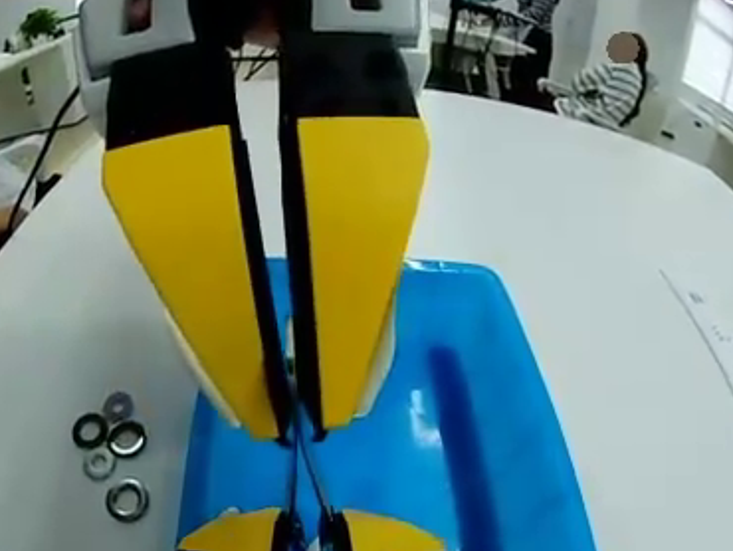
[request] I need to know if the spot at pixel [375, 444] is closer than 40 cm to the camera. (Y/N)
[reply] Y
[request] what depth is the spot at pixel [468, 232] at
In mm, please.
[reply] 312 mm
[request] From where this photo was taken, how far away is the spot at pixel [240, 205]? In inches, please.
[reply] 2.3 in
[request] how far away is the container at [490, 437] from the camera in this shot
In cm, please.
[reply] 16.3 cm
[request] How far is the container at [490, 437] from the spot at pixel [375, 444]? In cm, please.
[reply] 5.0 cm
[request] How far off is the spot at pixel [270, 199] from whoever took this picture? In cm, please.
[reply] 31.8 cm
